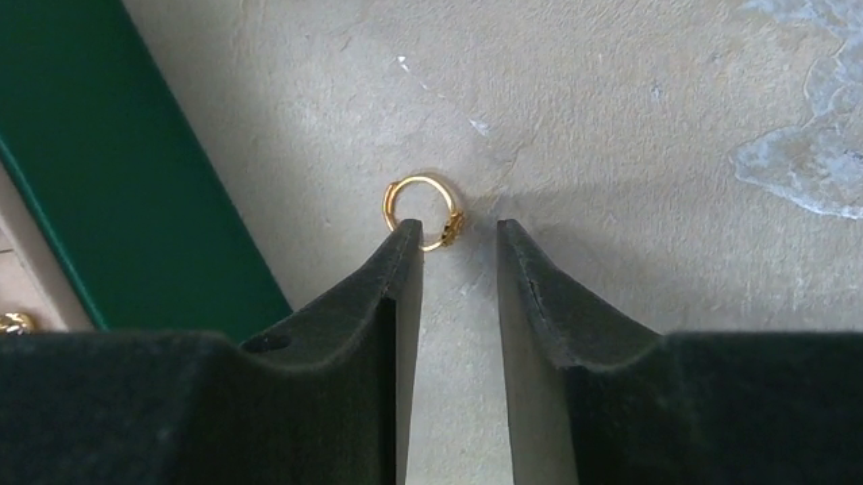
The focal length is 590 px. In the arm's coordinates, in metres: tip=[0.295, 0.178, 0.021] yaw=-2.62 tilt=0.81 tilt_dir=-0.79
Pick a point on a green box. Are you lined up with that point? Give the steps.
Green box: at (84, 149)
Where the gripper would land if it went straight down: (470, 221)
Gap right in the image ~ -0.086 m
Gap up in the image ~ 0.022 m
Image right, in the arm's axes = (cos(yaw), sin(yaw)) = (cos(-2.62), sin(-2.62)) = (-0.867, -0.498)
Image up, in the arm's axes = (-sin(yaw), cos(yaw)) = (0.498, -0.867)
Move = gap right * image right + gap up * image up = -0.086 * (-0.867, -0.498) + 0.022 * (0.498, -0.867) = (0.086, 0.024) m
Target = tip + move = (0.295, 0.178) + (0.086, 0.024) = (0.381, 0.202) m
Distance to move = sqrt(0.086**2 + 0.024**2) = 0.089 m
Lined up (within 0.02 m)? 0.089 >= 0.02, so no
